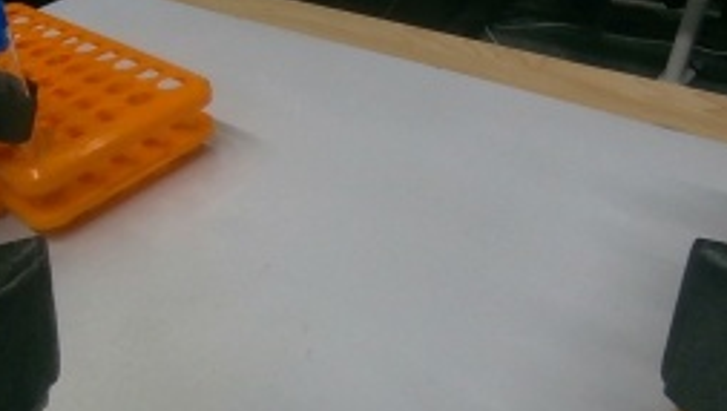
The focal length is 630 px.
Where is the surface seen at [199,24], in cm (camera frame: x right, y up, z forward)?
(-14.5, 15.9, 54.1)

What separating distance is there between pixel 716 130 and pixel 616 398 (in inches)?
9.92

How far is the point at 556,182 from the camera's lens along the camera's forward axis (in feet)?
1.149

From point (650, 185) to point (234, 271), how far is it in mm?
223

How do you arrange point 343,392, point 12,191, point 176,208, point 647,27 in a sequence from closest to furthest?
1. point 343,392
2. point 12,191
3. point 176,208
4. point 647,27

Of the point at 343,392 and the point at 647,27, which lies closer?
the point at 343,392

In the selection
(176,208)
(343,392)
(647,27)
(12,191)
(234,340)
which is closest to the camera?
(343,392)

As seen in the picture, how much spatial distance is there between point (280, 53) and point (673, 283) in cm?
32.3

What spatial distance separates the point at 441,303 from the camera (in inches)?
11.10

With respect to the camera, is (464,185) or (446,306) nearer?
(446,306)

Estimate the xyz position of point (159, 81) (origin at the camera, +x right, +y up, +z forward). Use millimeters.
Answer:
(-119, 72, 356)

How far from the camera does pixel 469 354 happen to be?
259 mm

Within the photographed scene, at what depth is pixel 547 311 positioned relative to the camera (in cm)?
27.8

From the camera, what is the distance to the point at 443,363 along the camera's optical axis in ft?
0.842

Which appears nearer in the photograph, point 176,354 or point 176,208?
point 176,354

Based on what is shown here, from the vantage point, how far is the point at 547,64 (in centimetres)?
50.6

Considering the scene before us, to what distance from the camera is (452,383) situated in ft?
0.815

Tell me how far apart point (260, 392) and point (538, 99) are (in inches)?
10.84

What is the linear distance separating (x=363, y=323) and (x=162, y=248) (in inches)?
4.49

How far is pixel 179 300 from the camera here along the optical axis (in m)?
0.284

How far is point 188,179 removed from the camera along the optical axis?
360 mm

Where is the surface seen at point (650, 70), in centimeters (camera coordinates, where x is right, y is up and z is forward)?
(75.8, 35.9, 176.7)

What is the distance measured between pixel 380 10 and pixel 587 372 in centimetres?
149.0
